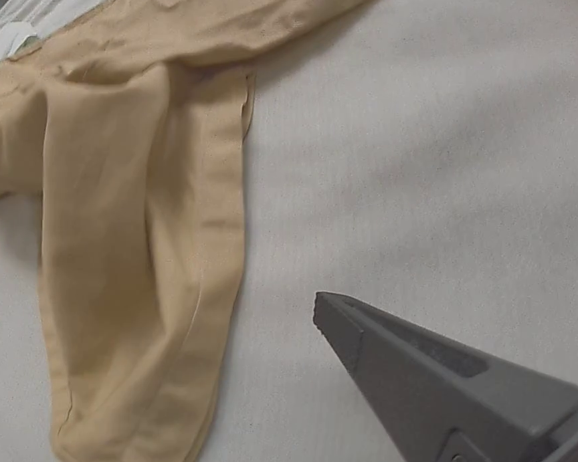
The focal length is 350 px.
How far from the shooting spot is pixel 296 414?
12.0 cm

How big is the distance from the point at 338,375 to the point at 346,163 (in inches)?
3.10

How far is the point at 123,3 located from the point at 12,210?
261 millimetres

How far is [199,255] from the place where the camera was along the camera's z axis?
14.6cm

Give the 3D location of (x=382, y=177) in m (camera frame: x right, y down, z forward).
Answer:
(0.037, -0.019, 0.139)

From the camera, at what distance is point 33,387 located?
15.3cm

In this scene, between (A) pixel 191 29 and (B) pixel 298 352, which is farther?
(A) pixel 191 29

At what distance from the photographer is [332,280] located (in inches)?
5.25

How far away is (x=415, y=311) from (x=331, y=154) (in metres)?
0.07

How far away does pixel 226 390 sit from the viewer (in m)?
0.13

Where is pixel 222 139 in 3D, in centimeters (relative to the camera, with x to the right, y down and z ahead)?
(-3.2, -4.5, 16.7)

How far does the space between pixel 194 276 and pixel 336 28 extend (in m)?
0.15

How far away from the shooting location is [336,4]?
0.17 metres

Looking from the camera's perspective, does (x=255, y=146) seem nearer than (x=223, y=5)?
Yes

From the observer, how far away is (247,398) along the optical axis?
0.13 m

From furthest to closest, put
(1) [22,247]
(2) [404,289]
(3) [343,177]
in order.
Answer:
(1) [22,247] > (3) [343,177] > (2) [404,289]

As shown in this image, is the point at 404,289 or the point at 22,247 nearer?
the point at 404,289

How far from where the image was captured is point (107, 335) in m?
0.14

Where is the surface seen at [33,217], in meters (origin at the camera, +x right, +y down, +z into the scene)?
(-0.180, 0.000, 0.208)

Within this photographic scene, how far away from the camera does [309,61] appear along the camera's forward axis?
17.4 cm

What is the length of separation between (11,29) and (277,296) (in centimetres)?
58.1

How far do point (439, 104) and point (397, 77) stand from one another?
0.03 metres

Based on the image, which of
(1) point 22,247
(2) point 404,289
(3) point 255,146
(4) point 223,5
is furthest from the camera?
(4) point 223,5
